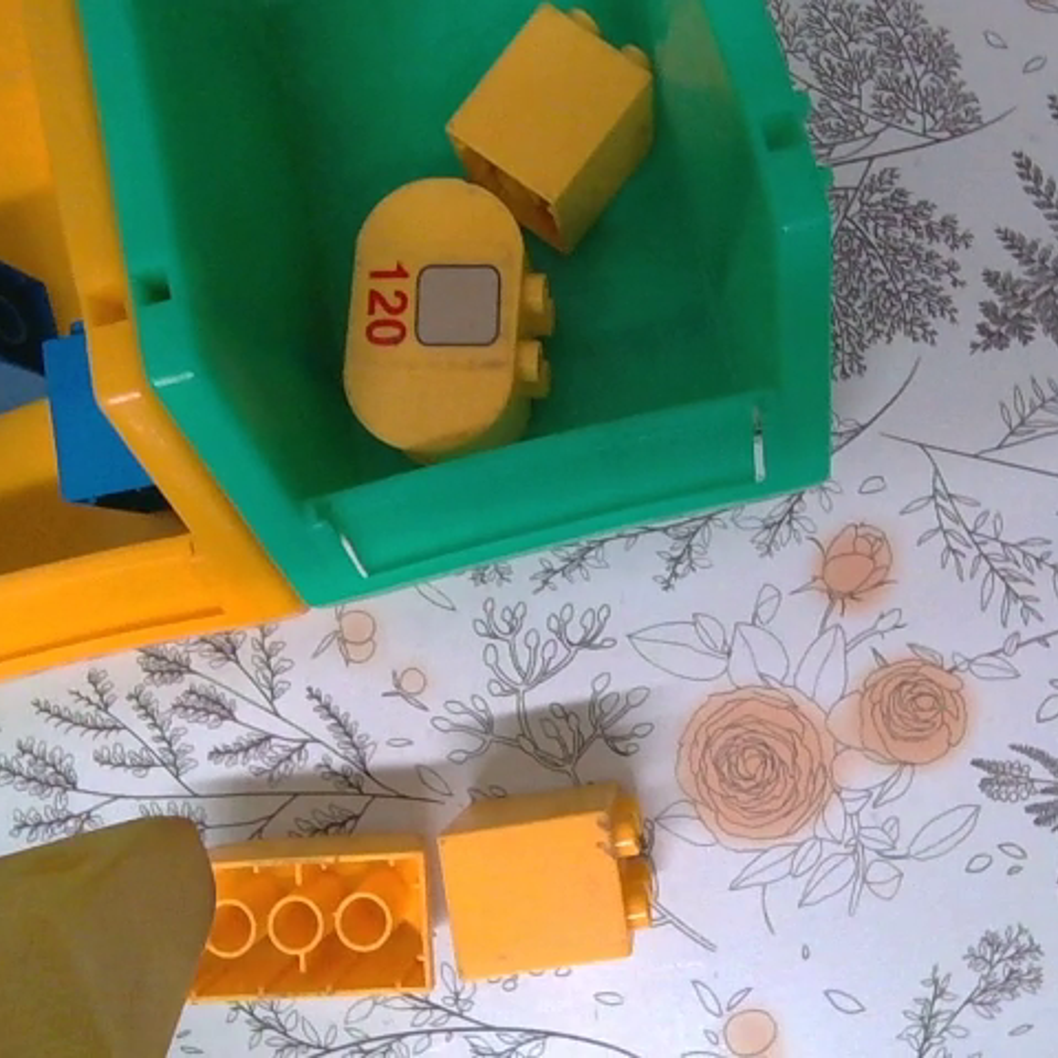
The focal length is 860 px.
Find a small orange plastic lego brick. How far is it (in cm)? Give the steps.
Pixel: (545, 871)
Opposite edges: (446, 896), (646, 864)
Size in pixels = √((646 − 446)² + (896 − 864)²) = 203 px
Real size ≈ 4.7 cm
Distance from the camera = focal length × real size / size in pixels = 860 × 4.7 / 203 = 19.9 cm
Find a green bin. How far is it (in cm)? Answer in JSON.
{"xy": [261, 120], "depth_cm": 20.9}
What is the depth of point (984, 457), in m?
0.218
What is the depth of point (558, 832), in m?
0.186
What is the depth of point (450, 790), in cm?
21.9
